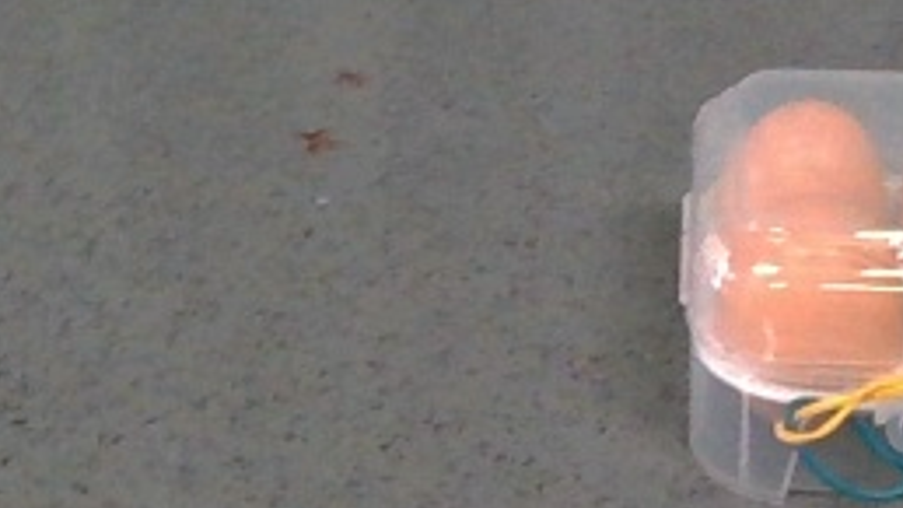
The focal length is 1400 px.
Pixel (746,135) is 5.9 centimeters above the countertop.
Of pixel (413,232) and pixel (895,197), pixel (413,232) is lower.
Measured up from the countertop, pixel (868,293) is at 5.2 centimeters.
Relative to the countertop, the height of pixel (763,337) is 4.1 centimeters.
